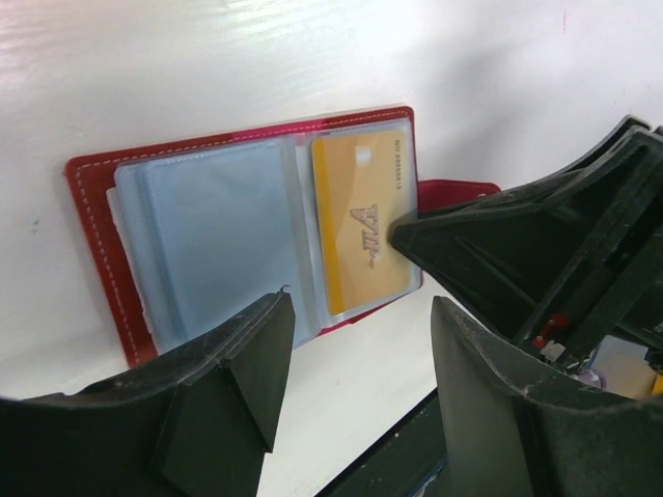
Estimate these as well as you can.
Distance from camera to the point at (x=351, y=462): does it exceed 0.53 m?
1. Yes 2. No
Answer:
2
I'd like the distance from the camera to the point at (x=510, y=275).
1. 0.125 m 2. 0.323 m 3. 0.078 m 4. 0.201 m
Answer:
4
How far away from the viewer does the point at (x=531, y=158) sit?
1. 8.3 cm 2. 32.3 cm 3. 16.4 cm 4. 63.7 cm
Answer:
2
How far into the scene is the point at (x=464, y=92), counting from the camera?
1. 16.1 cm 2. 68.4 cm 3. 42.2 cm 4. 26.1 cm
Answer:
4
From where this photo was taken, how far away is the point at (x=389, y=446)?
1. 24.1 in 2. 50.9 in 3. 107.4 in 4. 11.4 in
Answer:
4
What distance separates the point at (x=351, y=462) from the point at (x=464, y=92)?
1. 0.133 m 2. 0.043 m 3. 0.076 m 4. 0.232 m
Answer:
4
